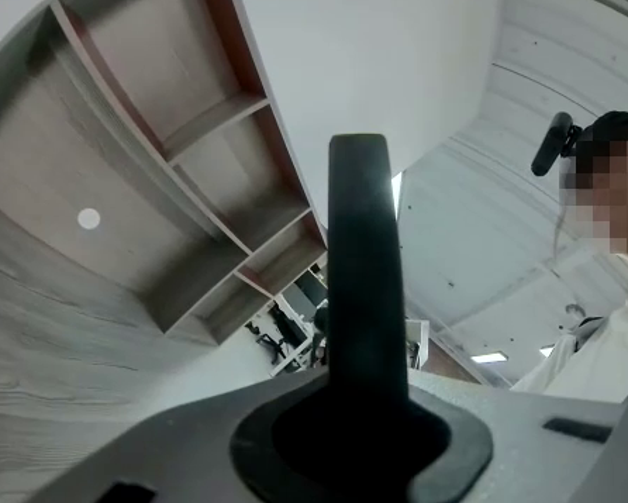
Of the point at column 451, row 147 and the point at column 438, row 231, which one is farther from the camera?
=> the point at column 438, row 231
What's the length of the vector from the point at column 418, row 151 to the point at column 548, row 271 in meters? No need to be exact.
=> about 2.1 meters
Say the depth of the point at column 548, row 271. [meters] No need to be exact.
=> about 1.5 meters
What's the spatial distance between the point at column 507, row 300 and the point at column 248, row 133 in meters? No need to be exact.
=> about 3.4 meters
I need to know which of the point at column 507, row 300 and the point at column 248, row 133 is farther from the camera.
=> the point at column 507, row 300
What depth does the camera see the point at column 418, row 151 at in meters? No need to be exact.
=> about 1.1 meters
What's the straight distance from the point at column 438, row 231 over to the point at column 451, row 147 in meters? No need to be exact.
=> about 1.2 meters
